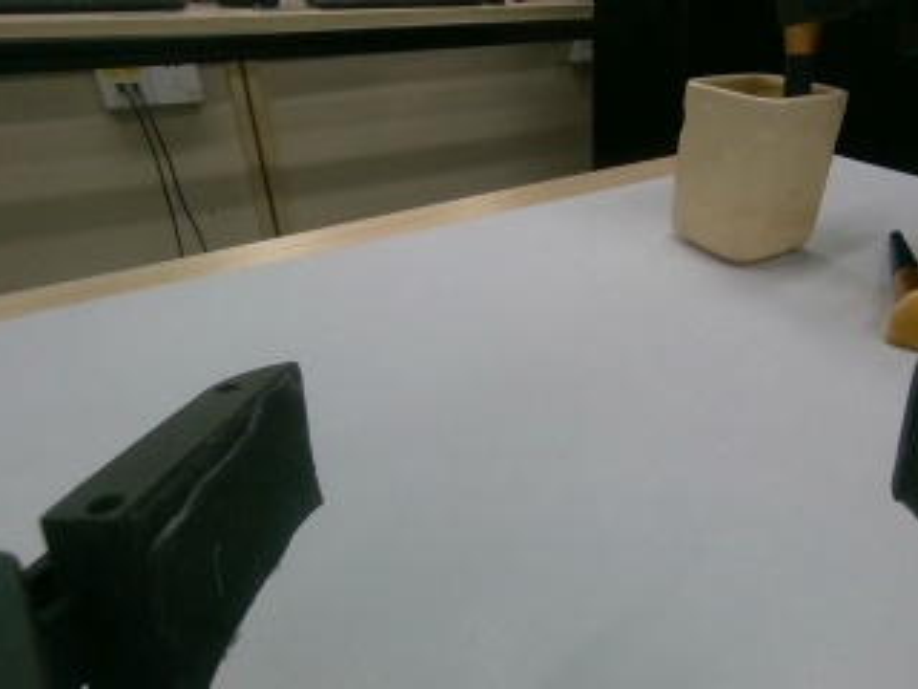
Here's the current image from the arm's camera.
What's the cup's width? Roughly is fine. about 10 cm
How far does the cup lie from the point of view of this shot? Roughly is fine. about 37 cm
